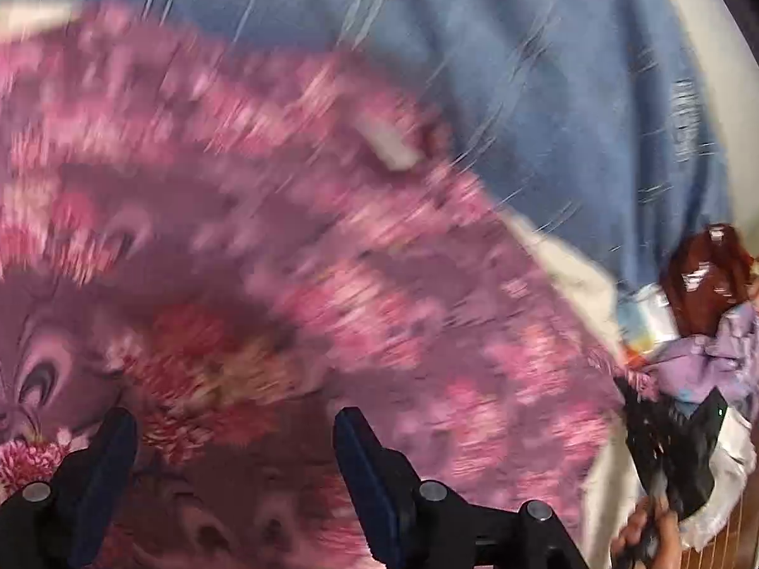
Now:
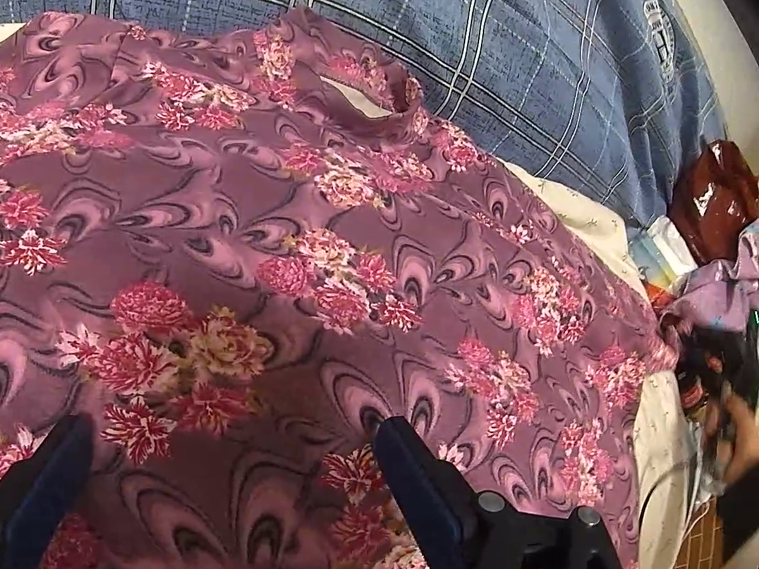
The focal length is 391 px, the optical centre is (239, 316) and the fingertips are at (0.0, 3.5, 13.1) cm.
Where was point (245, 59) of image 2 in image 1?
[288, 90]
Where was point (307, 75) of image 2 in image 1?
[343, 114]
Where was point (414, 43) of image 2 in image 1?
[449, 94]
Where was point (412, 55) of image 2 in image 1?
[445, 104]
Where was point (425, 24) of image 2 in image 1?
[462, 78]
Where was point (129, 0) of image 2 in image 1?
[185, 5]
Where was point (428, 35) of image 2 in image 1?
[463, 89]
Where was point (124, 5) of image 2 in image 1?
[180, 8]
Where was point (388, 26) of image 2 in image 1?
[429, 73]
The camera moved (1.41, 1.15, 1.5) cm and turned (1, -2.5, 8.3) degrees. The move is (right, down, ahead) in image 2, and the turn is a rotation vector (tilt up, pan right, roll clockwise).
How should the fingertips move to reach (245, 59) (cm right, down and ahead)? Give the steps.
In image 1: (288, 90)
Lens distortion: too large to triangulate
Depth by eye ≈ 17.8 cm
Right of the camera ≈ 0.3 cm
Down from the camera ≈ -13.9 cm
From the fingertips = (right, down, depth) - fingertips = (0.3, -13.9, 17.8) - (0.0, 3.5, 13.1) = (0.3, -17.4, 4.7) cm
Between the fingers? no
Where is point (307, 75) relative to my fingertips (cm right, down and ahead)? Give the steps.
In image 1: (343, 114)
Lens distortion: too large to triangulate
Depth by eye ≈ 18.3 cm
Right of the camera ≈ 3.7 cm
Down from the camera ≈ -13.3 cm
From the fingertips = (right, down, depth) - fingertips = (3.7, -13.3, 18.3) - (0.0, 3.5, 13.1) = (3.7, -16.8, 5.2) cm
Between the fingers? no
